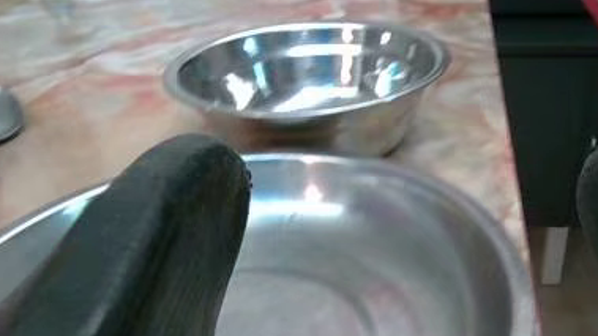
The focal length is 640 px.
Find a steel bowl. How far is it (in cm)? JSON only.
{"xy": [321, 87], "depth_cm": 37.4}
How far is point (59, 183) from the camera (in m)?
0.329
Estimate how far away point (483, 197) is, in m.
0.304
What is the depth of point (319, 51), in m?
0.377
